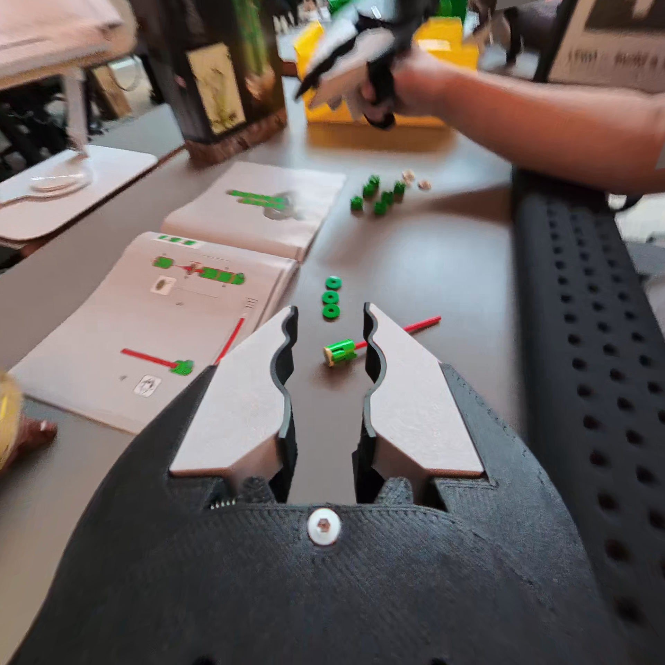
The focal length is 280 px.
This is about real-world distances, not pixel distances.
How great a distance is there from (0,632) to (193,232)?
0.32 metres

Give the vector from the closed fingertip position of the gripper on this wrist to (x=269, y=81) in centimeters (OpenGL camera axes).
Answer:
(-10.0, 38.9, -29.6)

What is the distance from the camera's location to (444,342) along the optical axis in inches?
9.16

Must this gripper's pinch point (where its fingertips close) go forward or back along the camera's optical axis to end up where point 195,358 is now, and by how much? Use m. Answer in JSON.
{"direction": "forward", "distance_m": 0.074}

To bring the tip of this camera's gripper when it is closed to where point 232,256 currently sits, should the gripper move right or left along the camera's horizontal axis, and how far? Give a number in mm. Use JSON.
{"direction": "left", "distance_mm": 100}

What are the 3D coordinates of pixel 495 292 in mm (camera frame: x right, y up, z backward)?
(154, 38, -264)

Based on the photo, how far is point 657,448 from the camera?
0.16 meters

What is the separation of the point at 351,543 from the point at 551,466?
0.17m

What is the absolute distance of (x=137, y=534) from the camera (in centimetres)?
5.3

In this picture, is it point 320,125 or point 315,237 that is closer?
point 315,237

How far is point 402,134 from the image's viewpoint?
481 mm

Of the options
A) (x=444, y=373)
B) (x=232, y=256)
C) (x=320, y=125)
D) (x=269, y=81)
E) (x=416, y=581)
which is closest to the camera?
(x=416, y=581)

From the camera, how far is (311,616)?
41mm

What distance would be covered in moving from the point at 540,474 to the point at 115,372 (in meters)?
0.27

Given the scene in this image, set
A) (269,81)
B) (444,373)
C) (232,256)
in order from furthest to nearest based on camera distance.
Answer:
(269,81)
(232,256)
(444,373)

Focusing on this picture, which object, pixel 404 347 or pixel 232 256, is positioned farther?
pixel 232 256

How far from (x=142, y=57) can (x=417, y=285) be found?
2639mm

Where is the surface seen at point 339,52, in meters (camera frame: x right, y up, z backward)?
(0.007, 0.291, -0.290)

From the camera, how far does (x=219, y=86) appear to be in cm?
38.4

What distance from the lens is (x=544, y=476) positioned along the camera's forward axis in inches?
2.42

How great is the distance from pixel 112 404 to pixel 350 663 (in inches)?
9.30

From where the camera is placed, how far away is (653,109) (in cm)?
27.1

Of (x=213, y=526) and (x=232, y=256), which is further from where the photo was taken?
(x=232, y=256)

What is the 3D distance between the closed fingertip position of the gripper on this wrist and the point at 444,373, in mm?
78

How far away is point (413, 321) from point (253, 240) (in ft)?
0.64

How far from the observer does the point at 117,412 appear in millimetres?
202

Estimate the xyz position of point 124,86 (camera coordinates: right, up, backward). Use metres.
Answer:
(-1.883, 2.228, -2.526)
